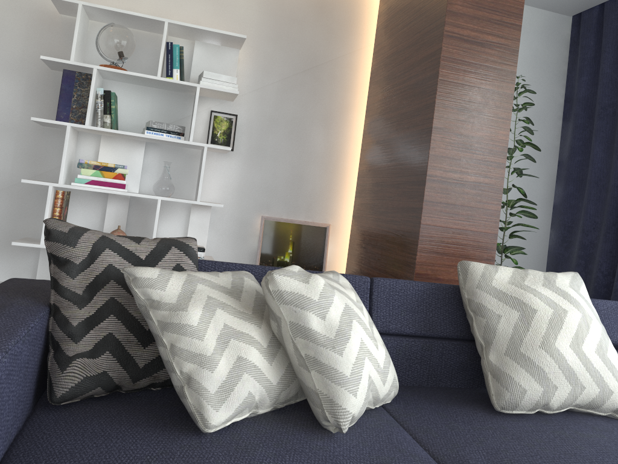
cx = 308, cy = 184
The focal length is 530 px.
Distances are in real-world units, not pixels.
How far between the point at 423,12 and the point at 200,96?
154 centimetres

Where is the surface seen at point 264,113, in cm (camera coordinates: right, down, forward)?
(-31, -49, 370)

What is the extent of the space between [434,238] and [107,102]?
6.85ft

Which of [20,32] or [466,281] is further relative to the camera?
[20,32]

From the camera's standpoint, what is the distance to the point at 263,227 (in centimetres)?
368

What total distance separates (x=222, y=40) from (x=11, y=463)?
2.94 metres

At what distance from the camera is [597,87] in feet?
12.9

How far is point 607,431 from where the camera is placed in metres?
1.37

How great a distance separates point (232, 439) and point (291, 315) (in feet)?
0.96

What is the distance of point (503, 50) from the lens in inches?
112

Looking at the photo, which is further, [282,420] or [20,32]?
[20,32]

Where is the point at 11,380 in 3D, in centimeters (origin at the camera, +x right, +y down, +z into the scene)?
(-51, 34, 92)

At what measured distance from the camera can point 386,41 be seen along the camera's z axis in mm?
3554

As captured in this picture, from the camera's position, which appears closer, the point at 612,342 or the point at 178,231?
the point at 612,342

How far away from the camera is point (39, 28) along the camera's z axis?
11.0ft

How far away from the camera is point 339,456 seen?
3.46ft

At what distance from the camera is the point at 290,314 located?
1230 millimetres

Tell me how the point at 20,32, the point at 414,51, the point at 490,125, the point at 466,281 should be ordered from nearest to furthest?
the point at 466,281, the point at 490,125, the point at 414,51, the point at 20,32

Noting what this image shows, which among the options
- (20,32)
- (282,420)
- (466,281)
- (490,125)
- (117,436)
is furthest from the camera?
(20,32)

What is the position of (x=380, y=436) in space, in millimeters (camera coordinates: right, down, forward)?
(160, 564, 1194)

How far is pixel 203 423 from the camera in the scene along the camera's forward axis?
103 centimetres

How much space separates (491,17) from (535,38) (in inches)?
59.8

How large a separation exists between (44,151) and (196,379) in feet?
9.02
